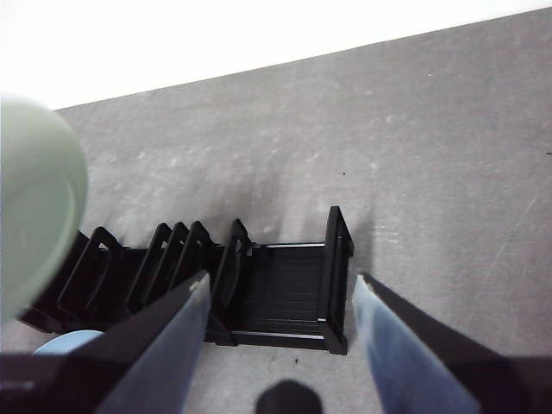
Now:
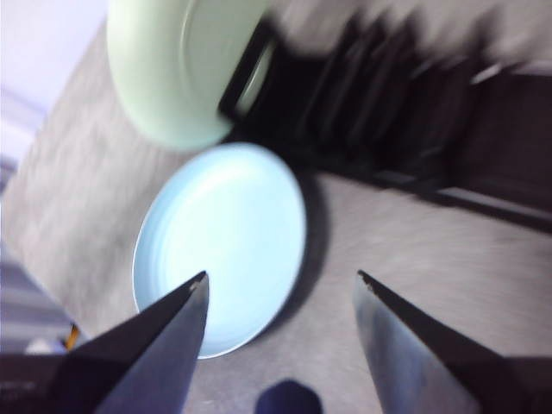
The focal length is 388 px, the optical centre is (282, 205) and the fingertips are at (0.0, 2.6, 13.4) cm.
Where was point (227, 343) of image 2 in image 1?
out of view
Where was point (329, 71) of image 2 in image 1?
[148, 258]
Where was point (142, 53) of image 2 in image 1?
out of view
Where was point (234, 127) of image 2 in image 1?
[73, 318]
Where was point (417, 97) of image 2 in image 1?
[215, 267]
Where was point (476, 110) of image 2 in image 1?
[250, 273]
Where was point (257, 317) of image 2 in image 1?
out of view
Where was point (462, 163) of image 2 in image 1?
[243, 312]
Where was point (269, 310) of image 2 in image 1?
out of view
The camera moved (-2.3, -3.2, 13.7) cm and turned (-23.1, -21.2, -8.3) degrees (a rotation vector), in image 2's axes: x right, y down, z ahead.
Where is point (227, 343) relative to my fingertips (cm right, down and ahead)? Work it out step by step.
Same point in image 1: out of view, so can't triangulate
Depth: about 32.0 cm
Right of the camera = (x - centre x) * depth / focal length = (227 - 282) * 32.0 / 388 = -4.5 cm
Down from the camera = (y - centre y) * depth / focal length = (343 - 205) * 32.0 / 388 = 11.4 cm
From the fingertips = (right, down, depth) - fingertips = (-4.5, 11.4, 32.0) - (0.0, 2.6, 13.4) = (-4.5, 8.8, 18.6) cm
Would closing now pinch that exact spot? no
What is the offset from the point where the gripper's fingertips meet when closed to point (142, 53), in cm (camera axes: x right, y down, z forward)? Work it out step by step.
Same point in image 1: out of view, so can't triangulate
Depth: about 26.2 cm
Right of the camera = (x - centre x) * depth / focal length = (142 - 282) * 26.2 / 388 = -9.5 cm
Down from the camera = (y - centre y) * depth / focal length = (53 - 205) * 26.2 / 388 = -10.3 cm
From the fingertips = (right, down, depth) - fingertips = (-9.5, -10.3, 26.2) - (0.0, 2.6, 13.4) = (-9.5, -12.9, 12.8) cm
Would closing now pinch that exact spot? no
